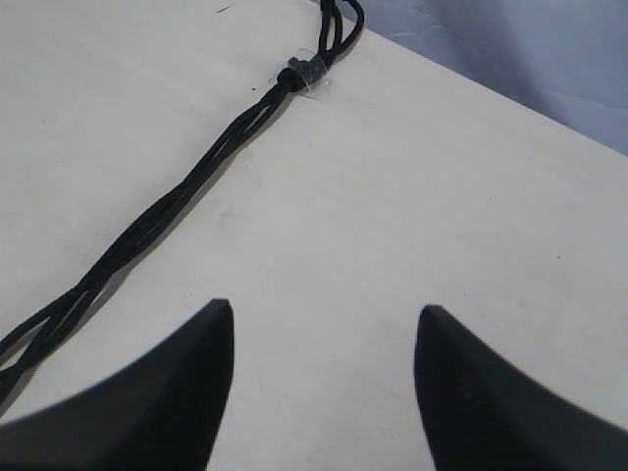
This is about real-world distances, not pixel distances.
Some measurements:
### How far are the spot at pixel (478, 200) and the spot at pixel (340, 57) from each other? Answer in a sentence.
As the crow flies, the spot at pixel (478, 200) to the spot at pixel (340, 57) is 197 millimeters.

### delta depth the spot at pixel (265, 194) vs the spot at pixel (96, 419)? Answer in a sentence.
The depth of the spot at pixel (265, 194) minus the depth of the spot at pixel (96, 419) comes out to 318 millimeters.

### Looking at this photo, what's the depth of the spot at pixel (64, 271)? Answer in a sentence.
Measured from the camera, the spot at pixel (64, 271) is 328 millimeters away.

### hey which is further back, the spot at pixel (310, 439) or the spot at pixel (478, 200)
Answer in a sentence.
When the spot at pixel (310, 439) and the spot at pixel (478, 200) are compared by camera distance, the farther is the spot at pixel (478, 200).

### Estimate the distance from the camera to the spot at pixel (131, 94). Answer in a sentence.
The spot at pixel (131, 94) sits 419 millimeters from the camera.

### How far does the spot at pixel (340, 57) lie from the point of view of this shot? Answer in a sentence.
The scene depth at the spot at pixel (340, 57) is 485 millimeters.

